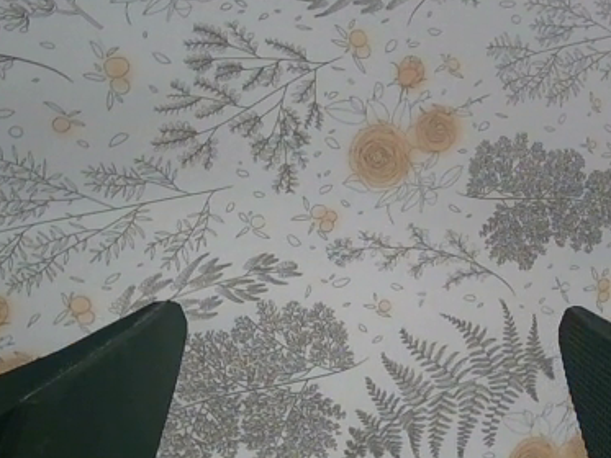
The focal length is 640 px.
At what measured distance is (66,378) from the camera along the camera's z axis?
0.10 m

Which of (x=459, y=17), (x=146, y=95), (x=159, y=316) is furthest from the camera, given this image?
(x=459, y=17)

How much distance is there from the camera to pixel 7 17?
34.8 cm

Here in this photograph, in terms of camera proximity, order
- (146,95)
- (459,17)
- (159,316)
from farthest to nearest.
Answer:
(459,17), (146,95), (159,316)

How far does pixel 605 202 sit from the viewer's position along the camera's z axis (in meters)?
0.43

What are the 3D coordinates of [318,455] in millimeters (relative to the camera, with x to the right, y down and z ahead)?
(8, 139, 393)

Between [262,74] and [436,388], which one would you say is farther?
[436,388]

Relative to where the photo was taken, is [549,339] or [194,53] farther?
[549,339]

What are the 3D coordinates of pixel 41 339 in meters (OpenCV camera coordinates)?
(-0.140, 0.059, 0.358)

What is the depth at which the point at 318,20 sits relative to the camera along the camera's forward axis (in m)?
0.38

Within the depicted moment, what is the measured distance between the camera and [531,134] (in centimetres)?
41.4

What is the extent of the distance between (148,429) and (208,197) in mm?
247

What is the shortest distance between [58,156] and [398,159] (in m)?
0.19

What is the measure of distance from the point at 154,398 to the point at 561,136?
361mm

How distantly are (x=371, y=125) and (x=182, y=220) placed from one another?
125mm

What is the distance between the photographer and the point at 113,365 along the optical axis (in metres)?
0.12

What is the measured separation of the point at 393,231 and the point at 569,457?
208mm

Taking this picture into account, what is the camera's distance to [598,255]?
0.43 m

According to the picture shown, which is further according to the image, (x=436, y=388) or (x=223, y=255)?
(x=436, y=388)

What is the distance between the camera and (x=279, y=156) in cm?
38.0

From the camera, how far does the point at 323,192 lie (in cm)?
38.7

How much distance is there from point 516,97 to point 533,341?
0.16 metres

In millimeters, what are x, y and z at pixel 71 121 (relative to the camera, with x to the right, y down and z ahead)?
(-124, -57, 357)
